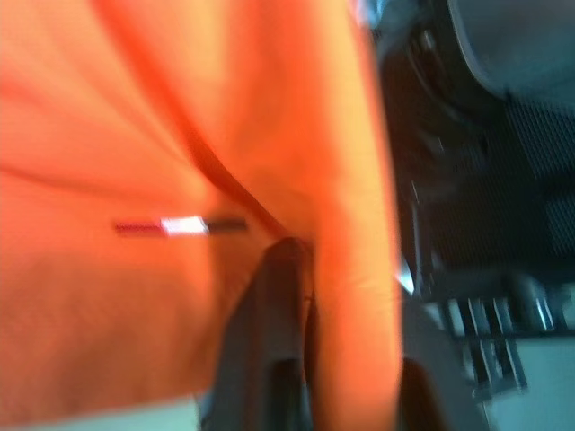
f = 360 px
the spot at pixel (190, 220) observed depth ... 9.8 centimetres
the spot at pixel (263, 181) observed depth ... 8.9 centimetres
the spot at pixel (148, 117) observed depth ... 9.4 centimetres
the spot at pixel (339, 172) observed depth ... 6.7 centimetres
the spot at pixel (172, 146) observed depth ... 9.6 centimetres
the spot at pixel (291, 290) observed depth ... 6.8 centimetres
